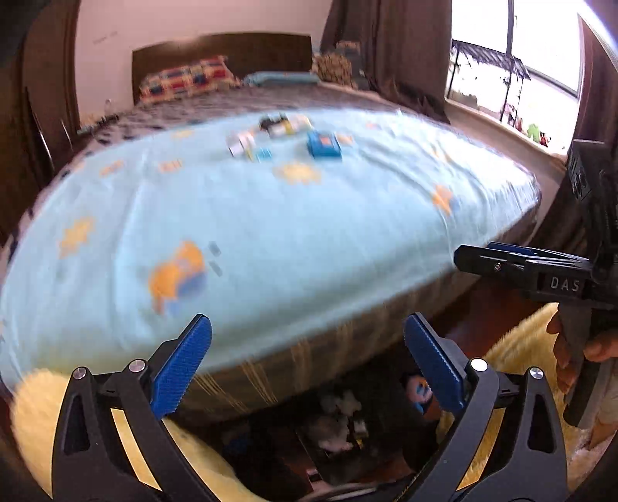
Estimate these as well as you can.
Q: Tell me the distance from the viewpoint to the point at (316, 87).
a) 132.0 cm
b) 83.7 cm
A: a) 132.0 cm
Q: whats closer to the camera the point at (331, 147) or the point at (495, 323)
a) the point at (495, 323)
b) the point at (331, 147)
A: b) the point at (331, 147)
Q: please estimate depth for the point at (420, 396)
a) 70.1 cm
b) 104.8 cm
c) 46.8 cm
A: c) 46.8 cm
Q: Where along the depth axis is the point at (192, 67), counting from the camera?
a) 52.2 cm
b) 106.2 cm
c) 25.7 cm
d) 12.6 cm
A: b) 106.2 cm
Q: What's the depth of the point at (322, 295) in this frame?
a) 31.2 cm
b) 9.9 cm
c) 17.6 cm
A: c) 17.6 cm
